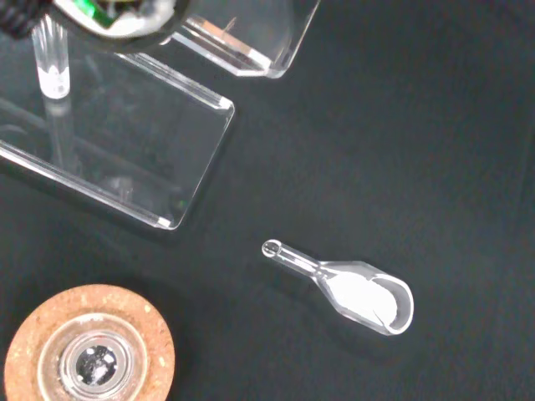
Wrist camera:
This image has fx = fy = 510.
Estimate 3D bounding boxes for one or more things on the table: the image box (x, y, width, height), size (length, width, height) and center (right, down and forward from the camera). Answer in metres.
- clear scoop with powder: [262, 240, 152, 96], [0.104, 0.033, 0.016], [0.047, 0.052, 0.325] m

